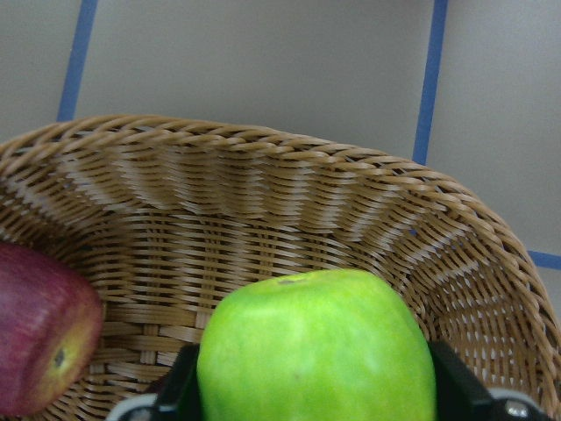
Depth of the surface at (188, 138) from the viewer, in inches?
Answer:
Approximately 8 inches.
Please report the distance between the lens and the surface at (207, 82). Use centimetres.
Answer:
Roughly 27 centimetres.
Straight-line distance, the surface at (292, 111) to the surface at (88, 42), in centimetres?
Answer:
It's about 14 centimetres.
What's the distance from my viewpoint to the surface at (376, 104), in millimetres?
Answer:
The camera is 279 millimetres from the surface at (376, 104).
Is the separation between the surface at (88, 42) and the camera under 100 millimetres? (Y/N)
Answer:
N
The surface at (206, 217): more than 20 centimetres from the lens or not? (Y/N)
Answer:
Y
